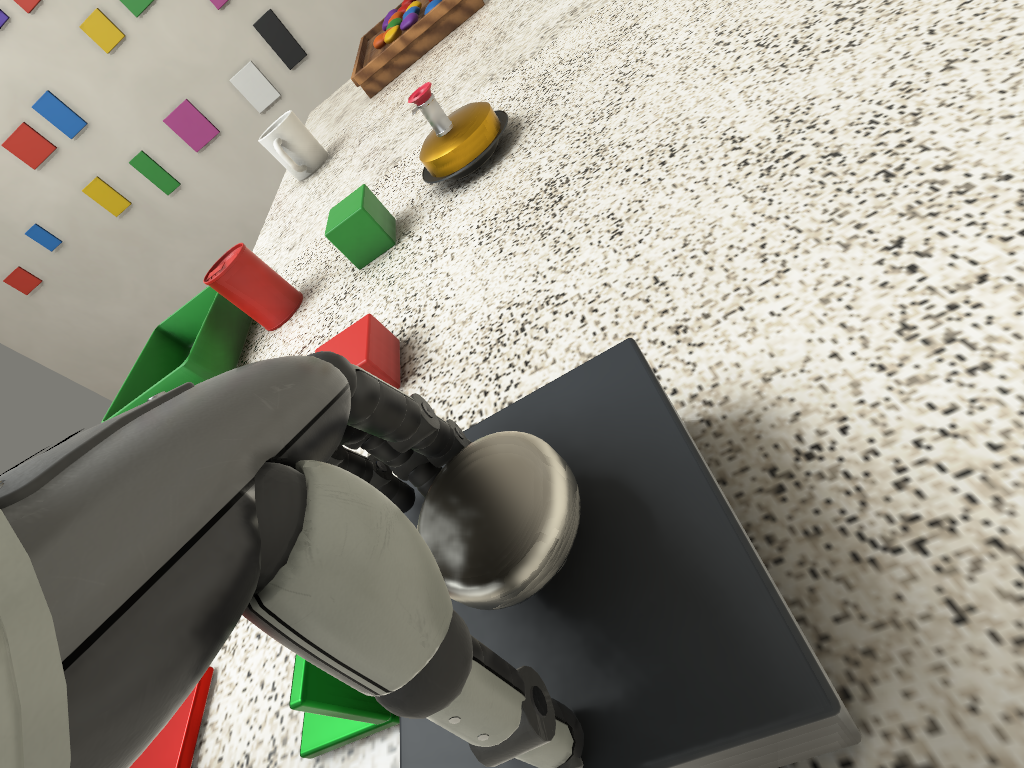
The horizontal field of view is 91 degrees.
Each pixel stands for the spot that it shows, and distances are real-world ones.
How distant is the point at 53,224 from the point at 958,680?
8.395ft

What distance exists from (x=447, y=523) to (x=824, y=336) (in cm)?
17.5

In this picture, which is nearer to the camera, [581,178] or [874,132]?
[874,132]

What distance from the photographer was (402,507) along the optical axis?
0.179 m

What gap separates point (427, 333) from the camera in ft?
1.252

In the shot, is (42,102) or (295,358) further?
(42,102)

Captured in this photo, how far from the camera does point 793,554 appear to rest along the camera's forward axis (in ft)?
0.559

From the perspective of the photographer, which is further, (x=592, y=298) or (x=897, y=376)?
(x=592, y=298)

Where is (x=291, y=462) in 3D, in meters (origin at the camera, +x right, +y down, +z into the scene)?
(-0.035, 0.013, 0.080)

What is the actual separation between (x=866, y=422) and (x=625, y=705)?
0.136m

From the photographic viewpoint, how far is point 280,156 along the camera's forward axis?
0.891 metres

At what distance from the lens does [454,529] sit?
0.134 m

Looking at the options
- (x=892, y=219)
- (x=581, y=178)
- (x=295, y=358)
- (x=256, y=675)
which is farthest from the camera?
(x=581, y=178)

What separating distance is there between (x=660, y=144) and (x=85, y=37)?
1992 mm

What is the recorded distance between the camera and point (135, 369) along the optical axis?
1.971 ft

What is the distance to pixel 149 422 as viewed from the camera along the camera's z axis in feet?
0.221

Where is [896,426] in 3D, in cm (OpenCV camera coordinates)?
(13.5, 1.5, 17.6)

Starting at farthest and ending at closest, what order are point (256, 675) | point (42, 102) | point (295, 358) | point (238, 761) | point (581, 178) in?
point (42, 102) → point (581, 178) → point (256, 675) → point (238, 761) → point (295, 358)

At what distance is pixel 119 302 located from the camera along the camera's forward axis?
6.813 feet

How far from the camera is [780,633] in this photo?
108mm

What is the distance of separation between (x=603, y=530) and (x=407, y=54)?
112.9 centimetres

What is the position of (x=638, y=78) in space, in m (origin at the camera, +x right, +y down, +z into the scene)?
(0.110, -0.267, 0.438)

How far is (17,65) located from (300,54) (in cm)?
82.8
